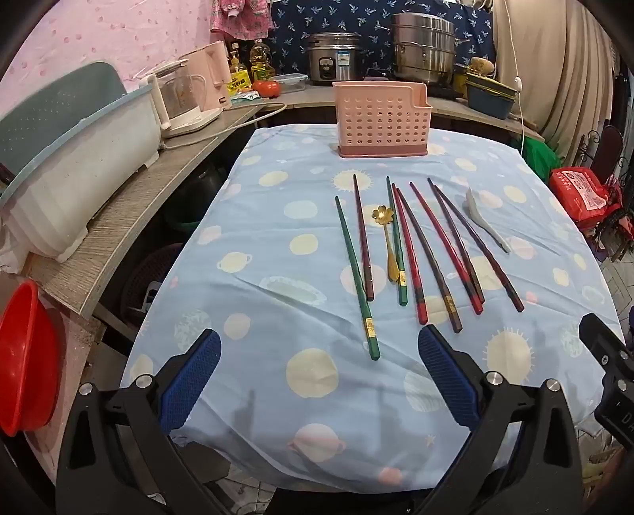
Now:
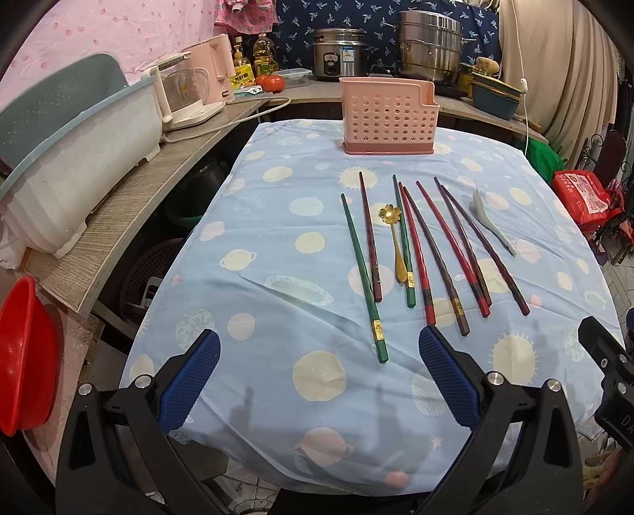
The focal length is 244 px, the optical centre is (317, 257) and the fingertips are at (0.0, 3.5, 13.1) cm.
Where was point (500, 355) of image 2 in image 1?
[494, 352]
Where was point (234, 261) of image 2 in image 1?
[231, 263]
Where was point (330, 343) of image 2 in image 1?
[322, 341]
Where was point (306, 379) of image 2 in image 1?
[299, 377]
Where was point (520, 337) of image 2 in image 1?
[514, 334]
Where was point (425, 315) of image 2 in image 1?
[418, 313]
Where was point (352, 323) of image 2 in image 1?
[344, 322]
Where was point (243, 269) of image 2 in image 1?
[239, 271]
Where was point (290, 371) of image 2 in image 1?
[283, 370]
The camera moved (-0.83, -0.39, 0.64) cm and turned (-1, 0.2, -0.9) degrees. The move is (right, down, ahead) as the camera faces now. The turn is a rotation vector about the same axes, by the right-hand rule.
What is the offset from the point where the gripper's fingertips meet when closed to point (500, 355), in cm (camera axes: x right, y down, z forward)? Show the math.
In image 1: (494, 352)
Lens distortion: too large to triangulate
Estimated depth ≈ 17.5 cm
Right of the camera ≈ 18.0 cm
Down from the camera ≈ 9.7 cm
From the fingertips = (right, down, depth) - fingertips = (18.0, 9.7, 17.5) - (0.0, 3.5, 13.1) = (18.0, 6.2, 4.4) cm
Would closing now pinch that exact spot? no
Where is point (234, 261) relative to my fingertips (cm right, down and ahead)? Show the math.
In image 1: (231, 263)
Lens distortion: small
With the camera's turn undone = (231, 263) rotated by (1, -0.2, 0.9) degrees = (230, 257)
Parallax in x = 230 - 234 = -4 px, too small to triangulate
Estimated depth ≈ 28.3 cm
Right of the camera ≈ -10.0 cm
Down from the camera ≈ 0.5 cm
From the fingertips = (right, down, depth) - fingertips = (-10.0, 0.5, 28.3) - (0.0, 3.5, 13.1) = (-10.0, -3.0, 15.2) cm
Would closing now pinch that exact spot? no
